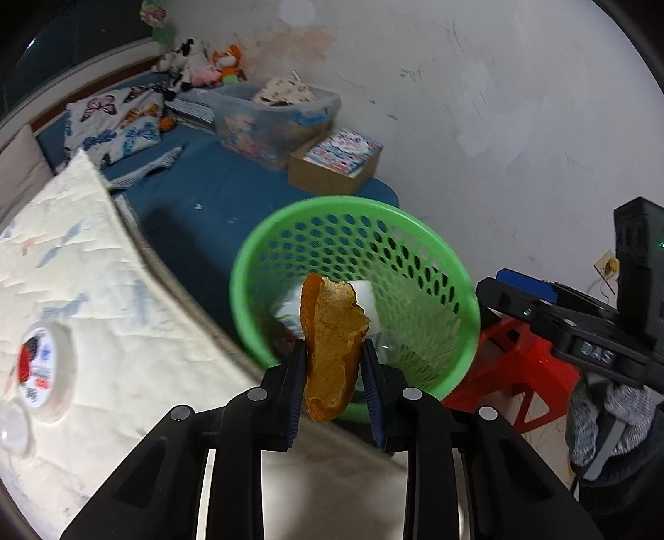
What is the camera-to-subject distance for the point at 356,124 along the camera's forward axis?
31.12 inches

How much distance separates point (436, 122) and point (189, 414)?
0.856m

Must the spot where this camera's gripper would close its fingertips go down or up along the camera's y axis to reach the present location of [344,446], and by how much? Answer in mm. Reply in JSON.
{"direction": "down", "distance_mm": 70}

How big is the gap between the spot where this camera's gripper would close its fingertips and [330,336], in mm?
21

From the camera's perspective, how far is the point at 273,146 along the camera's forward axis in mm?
731

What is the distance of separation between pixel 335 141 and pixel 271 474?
902 millimetres

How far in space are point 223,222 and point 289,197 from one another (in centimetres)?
21.0

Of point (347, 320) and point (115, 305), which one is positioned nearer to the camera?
point (347, 320)

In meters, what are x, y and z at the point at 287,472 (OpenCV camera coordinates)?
(-0.027, 0.117, 0.125)

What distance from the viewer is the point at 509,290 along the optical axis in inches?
5.13

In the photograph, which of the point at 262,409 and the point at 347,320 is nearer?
the point at 262,409

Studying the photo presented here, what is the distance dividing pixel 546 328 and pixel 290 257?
307 millimetres

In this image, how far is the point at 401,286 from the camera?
1.263 ft

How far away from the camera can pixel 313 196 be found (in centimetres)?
74.8

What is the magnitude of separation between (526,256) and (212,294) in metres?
0.954

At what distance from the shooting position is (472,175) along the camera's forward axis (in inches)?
26.01

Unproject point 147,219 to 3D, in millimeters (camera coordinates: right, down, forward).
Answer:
(-550, -190, 607)

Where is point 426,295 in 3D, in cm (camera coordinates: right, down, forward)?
(13.6, 1.7, 34.5)

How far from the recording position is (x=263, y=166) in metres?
0.804

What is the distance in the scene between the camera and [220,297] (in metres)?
0.522

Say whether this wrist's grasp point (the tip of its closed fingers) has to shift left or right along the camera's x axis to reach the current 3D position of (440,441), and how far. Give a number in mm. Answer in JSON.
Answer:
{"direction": "right", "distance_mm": 28}

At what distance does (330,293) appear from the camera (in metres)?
0.128

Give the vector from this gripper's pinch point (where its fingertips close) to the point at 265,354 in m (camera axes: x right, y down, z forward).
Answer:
(-0.053, 0.024, 0.069)

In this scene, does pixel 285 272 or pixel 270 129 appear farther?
pixel 270 129

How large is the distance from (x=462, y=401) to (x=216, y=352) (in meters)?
0.811

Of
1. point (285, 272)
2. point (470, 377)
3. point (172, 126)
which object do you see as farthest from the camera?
point (172, 126)

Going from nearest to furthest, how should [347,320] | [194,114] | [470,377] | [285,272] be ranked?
[347,320] < [285,272] < [470,377] < [194,114]
